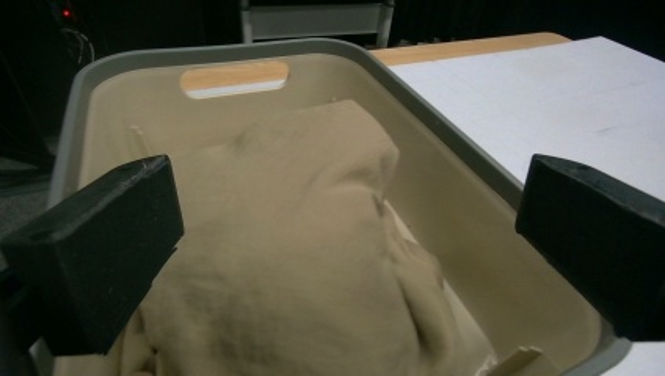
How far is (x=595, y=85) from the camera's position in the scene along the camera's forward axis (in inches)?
20.13

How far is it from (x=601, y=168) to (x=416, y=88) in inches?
9.09

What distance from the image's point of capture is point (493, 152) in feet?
1.188

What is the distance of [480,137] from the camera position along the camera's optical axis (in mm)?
385

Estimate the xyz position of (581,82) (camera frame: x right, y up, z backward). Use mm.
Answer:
(379, 162, -515)

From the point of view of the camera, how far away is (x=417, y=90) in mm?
460

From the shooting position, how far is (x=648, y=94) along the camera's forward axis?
1.633 feet

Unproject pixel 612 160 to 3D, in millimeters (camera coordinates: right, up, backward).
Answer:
(304, 30, -367)

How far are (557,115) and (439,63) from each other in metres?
0.188

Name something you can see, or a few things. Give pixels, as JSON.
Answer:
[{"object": "tan cloth", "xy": [298, 235]}, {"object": "bin", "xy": [438, 133]}]

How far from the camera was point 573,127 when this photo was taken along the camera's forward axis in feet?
1.358

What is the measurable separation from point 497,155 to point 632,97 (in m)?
0.301

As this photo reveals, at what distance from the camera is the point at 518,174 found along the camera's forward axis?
0.337 metres

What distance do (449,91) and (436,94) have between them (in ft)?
0.078

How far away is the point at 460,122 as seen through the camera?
15.89 inches
